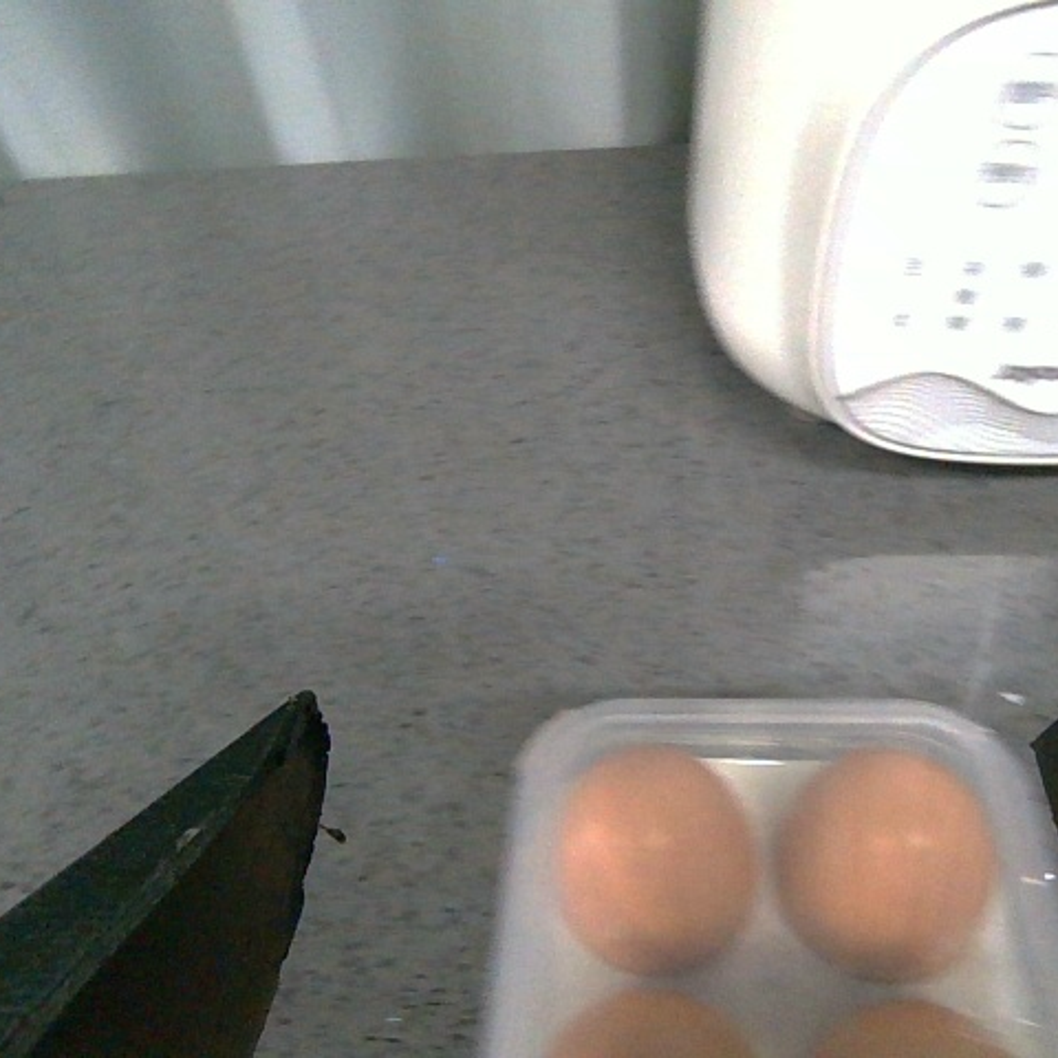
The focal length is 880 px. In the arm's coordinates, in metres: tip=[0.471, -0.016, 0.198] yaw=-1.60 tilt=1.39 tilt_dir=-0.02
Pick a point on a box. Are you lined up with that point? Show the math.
Box: pixel (781, 882)
Where the gripper would land if it went straight down: (679, 990)
Error right in the image ≈ 0.020 m
Error up in the image ≈ 0.022 m
Image right, in the arm's axes = (cos(yaw), sin(yaw)) = (cos(-1.60), sin(-1.60)) = (-0.029, -1.000)
Image up, in the arm's axes = (-sin(yaw), cos(yaw)) = (1.000, -0.029)
Move = error right × image right + error up × image up = 0.020 × (-0.029, -1.000) + 0.022 × (1.000, -0.029) = (0.021, -0.021) m
Goal = tip + move = (0.471, -0.016) + (0.021, -0.021) = (0.492, -0.037) m
Length of the move = √(0.021² + (-0.021)²) = 0.030 m
Lined up (within 0.02 m)? 0.030 ≥ 0.02, so no
